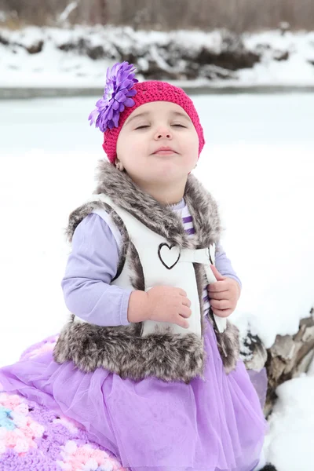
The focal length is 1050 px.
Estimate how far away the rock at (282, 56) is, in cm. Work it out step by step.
Edges: (274, 59), (289, 52)
True span ≈ 10.6 cm
Apparent span = sqrt((289 - 274)^2 + (59 - 52)^2) = 17 px
Distance from the camera = focal length * true span / apparent span = 1050 * 10.6 / 17 = 654.7 cm
